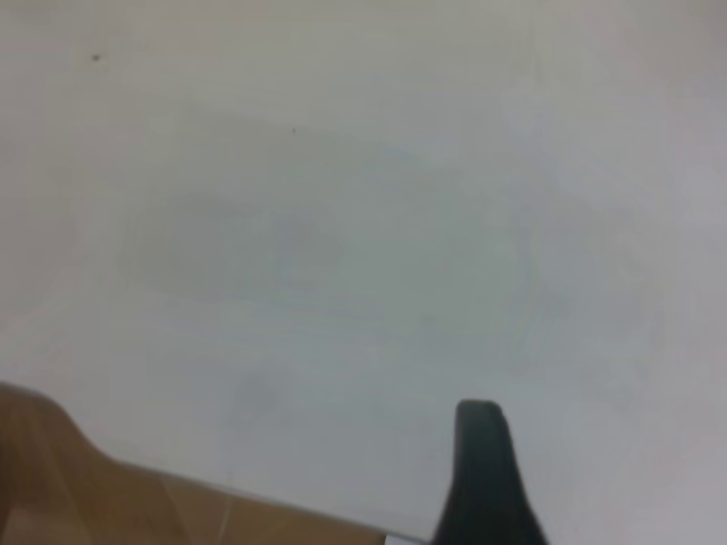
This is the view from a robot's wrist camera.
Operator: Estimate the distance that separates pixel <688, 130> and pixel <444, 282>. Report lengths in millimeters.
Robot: 244 millimetres.
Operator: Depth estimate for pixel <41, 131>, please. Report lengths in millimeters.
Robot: 491 millimetres.
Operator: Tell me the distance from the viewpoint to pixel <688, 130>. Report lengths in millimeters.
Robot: 546 millimetres.
